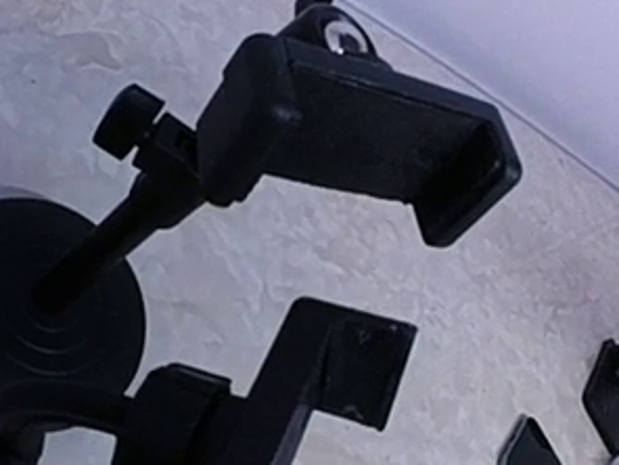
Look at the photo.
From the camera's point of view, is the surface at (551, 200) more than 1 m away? No
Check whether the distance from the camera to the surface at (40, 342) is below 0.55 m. Yes
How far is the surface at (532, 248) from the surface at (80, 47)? Around 0.461 m, point to point.
